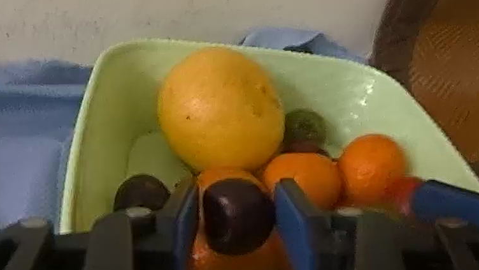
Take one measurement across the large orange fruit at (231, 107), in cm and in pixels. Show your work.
Real span ≈ 6.1 cm
Edges: (157, 109), (281, 107)
Span in pixels = √((281 − 157)² + (109 − 107)²) = 124 px
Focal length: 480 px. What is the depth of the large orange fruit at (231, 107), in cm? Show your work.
Depth = focal length × real span / span in pixels = 480 × 6.1 / 124 = 23.6 cm
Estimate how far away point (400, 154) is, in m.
0.230
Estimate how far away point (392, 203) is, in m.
0.215
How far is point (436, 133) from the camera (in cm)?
23.2
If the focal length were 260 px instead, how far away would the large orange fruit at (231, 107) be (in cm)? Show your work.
Depth = focal length × real span / span in pixels = 260 × 6.1 / 124 = 12.8 cm
